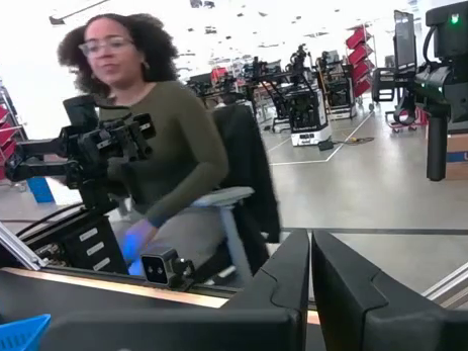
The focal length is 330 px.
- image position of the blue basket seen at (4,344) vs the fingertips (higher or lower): lower
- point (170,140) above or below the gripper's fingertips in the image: above
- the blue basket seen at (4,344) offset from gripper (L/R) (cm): left 29.2
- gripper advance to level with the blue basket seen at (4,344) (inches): 6.2
